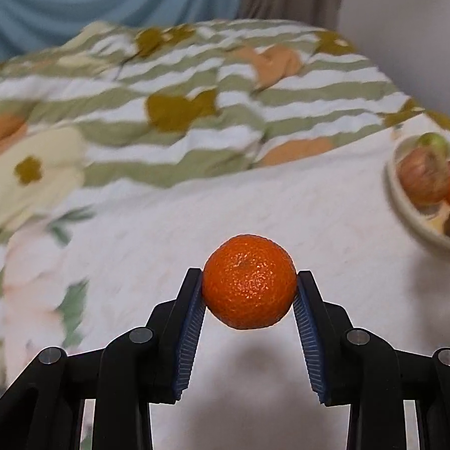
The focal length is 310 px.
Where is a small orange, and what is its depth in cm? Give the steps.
Location: (248, 276)
Opposite edges: (249, 234), (249, 329)
Size in pixels = 329 - 234 = 95 px
True size: about 3.4 cm
Distance from the camera = focal length * true size / size in pixels = 310 * 3.4 / 95 = 11.1 cm
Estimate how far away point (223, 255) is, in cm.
10.8
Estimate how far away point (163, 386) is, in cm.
6.0
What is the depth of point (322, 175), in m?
0.374
